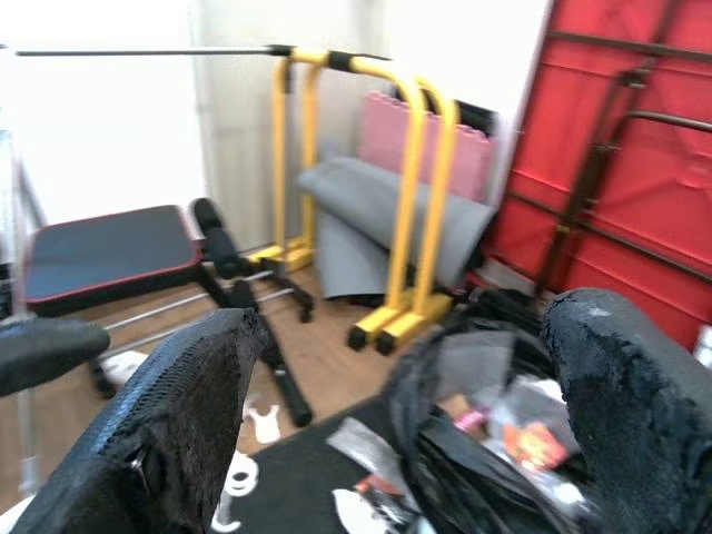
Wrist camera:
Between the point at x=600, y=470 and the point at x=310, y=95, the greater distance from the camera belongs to the point at x=310, y=95.
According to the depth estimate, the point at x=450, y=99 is 103cm from the camera.
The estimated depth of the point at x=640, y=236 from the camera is 100cm.
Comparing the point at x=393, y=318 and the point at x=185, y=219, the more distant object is the point at x=393, y=318.
